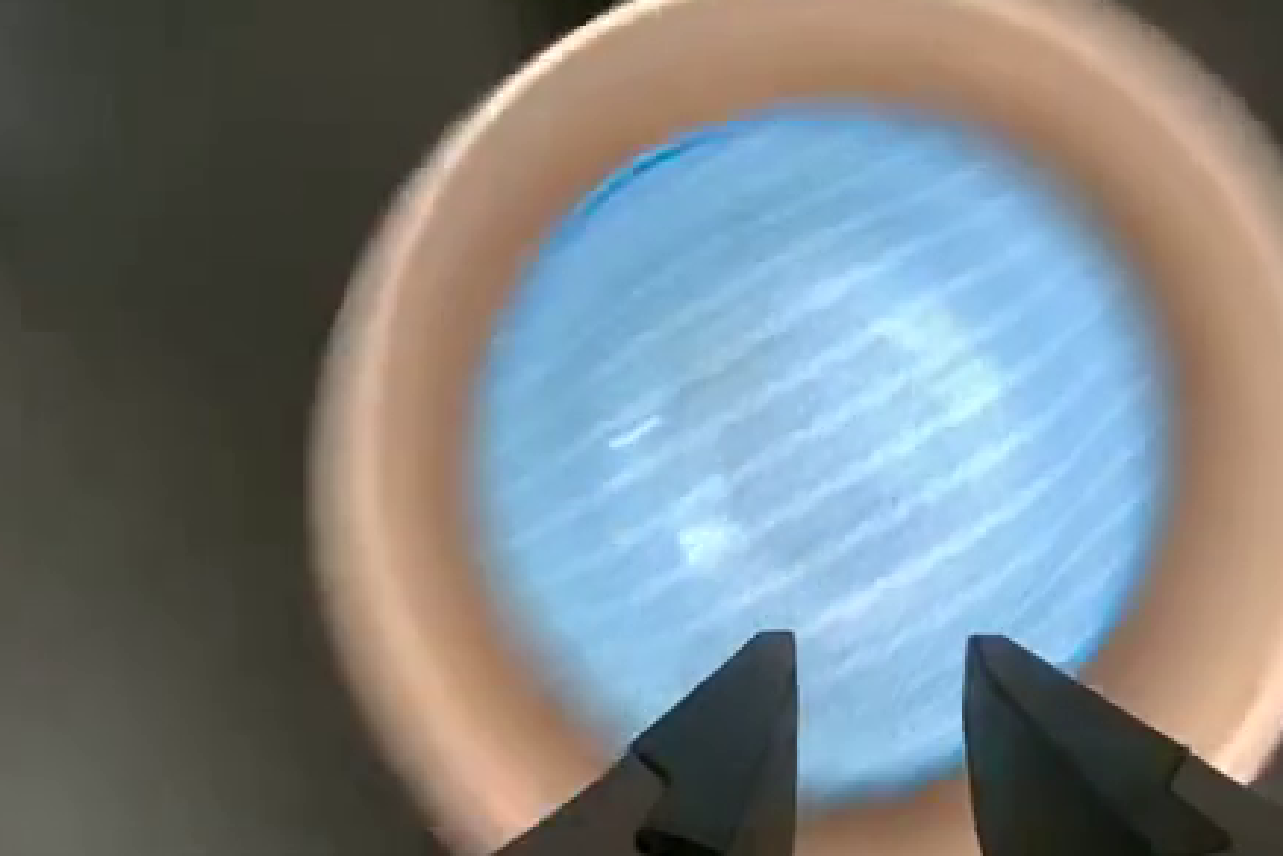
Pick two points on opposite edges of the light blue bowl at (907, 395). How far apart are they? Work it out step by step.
Actual size: about 14.9 cm
Edge pixels: (493, 352), (1150, 541)
Size in pixels = sqrt((1150 - 493)^2 + (541 - 352)^2) = 684 px
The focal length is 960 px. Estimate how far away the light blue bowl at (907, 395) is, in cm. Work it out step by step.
Depth = focal length * actual size / size in pixels = 960 * 14.9 / 684 = 20.9 cm
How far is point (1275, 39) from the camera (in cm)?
25.6
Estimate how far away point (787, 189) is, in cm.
21.5
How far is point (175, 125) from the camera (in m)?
0.274
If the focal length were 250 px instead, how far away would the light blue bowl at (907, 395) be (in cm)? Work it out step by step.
Depth = focal length * actual size / size in pixels = 250 * 14.9 / 684 = 5.4 cm
